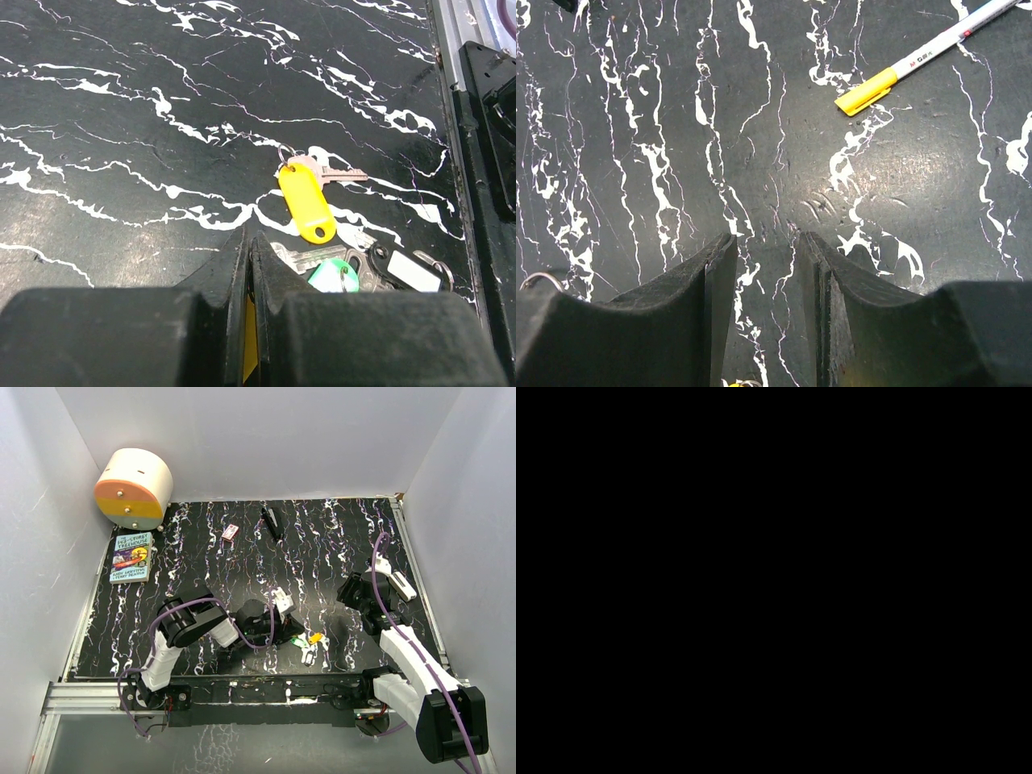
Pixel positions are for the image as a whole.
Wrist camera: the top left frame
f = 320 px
tool tip to the yellow tag at x=306, y=202 along axis: 2.6 centimetres
end effector lateral offset to the yellow tag at x=306, y=202: 3.1 centimetres right
the green tag at x=332, y=276 depth value: 15.2 centimetres
the green tag at x=332, y=276 offset from gripper (L/R): 4.1 centimetres right
